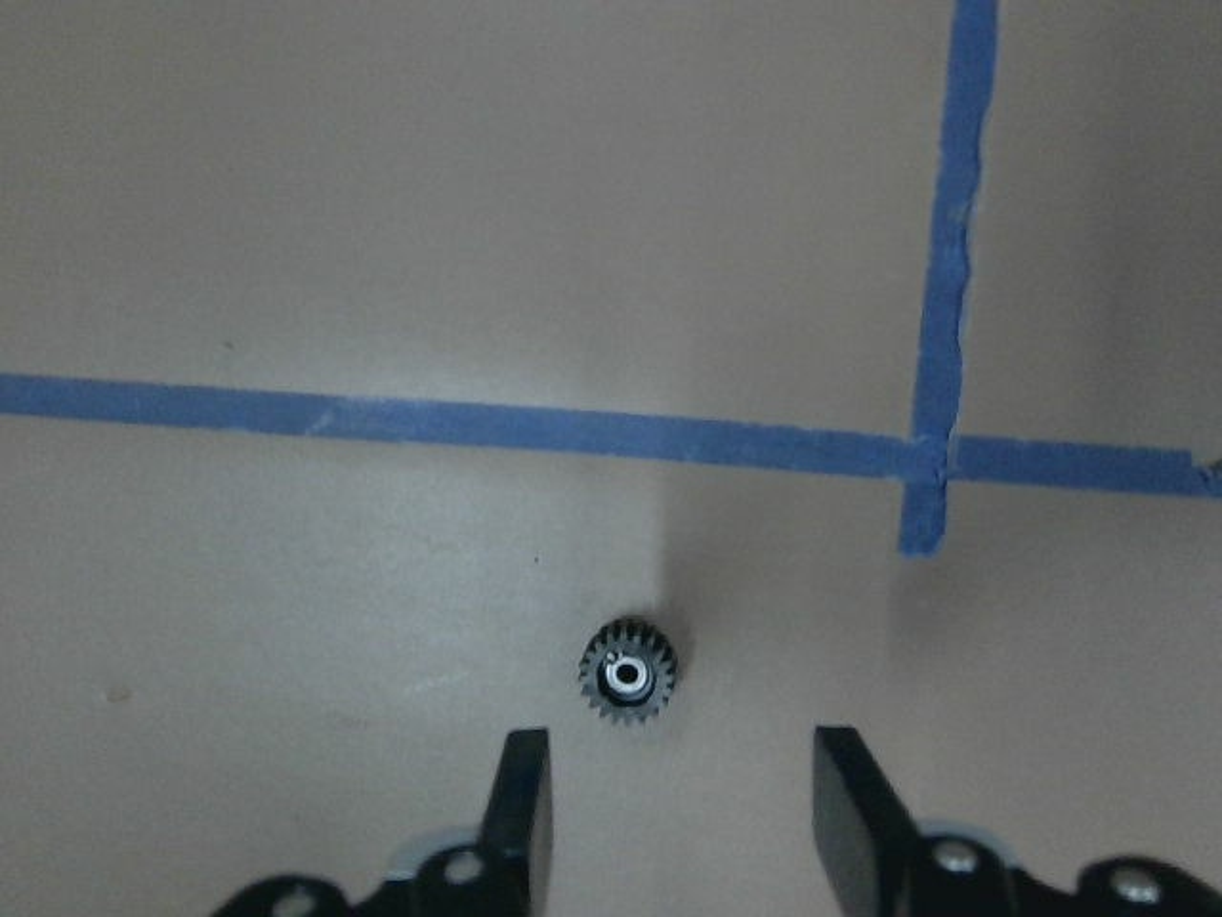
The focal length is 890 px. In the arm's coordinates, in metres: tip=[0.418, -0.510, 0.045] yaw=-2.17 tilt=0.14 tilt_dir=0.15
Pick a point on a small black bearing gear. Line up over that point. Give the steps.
Small black bearing gear: at (631, 667)
Going straight down, the gripper lands at: (688, 702)
Gap right in the picture ≈ -0.013 m
Gap up in the picture ≈ 0.010 m
Picture right, in the arm's axes = (cos(yaw), sin(yaw)) = (cos(-2.17), sin(-2.17)) = (-0.564, -0.826)
Picture up, in the arm's axes = (-sin(yaw), cos(yaw)) = (0.826, -0.564)
Move = gap right × picture right + gap up × picture up = -0.013 × (-0.564, -0.826) + 0.010 × (0.826, -0.564) = (0.016, 0.005) m
New position = tip + move = (0.418, -0.510) + (0.016, 0.005) = (0.434, -0.505) m
Distance to move = √(0.016² + 0.005²) = 0.017 m
Already lined up (within 0.02 m)? 0.017 < 0.02, so yes
